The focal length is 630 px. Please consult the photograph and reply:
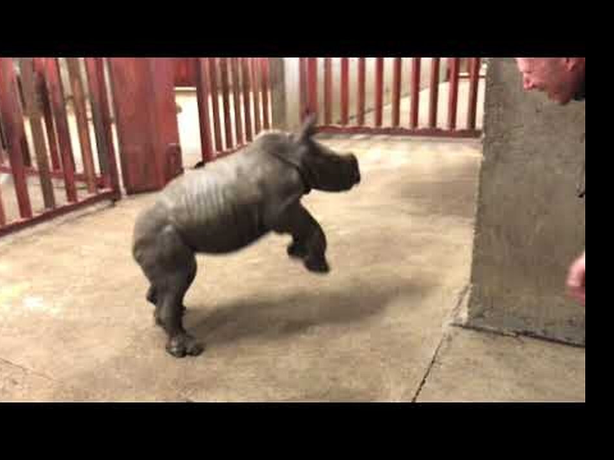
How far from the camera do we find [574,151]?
244 centimetres

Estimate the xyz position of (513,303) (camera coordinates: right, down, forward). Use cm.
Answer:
(89, 31, 275)

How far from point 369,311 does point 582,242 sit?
99cm

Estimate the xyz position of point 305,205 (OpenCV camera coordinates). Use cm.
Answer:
(-1, -18, 473)

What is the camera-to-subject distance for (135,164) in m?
5.09

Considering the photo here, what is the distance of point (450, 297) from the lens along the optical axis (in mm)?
3153

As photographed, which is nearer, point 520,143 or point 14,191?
point 520,143

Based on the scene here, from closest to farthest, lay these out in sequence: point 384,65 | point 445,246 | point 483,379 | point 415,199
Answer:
point 483,379
point 445,246
point 415,199
point 384,65

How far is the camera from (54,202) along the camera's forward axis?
4.66m

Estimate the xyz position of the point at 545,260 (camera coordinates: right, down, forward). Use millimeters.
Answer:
(974, 124, 2627)

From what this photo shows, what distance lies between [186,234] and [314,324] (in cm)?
76

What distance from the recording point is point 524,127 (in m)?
2.50

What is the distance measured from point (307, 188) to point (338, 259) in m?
1.09

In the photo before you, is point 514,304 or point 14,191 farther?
point 14,191

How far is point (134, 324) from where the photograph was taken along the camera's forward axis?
294cm

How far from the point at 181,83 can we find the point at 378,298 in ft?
30.8

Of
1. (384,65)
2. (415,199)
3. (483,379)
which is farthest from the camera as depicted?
(384,65)

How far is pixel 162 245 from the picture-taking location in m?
2.51

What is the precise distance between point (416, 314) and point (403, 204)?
186 centimetres

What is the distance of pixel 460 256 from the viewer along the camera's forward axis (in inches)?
145

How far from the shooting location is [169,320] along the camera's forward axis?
8.62 feet

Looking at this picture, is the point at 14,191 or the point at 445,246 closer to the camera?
the point at 445,246

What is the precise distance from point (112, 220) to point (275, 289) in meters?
1.80
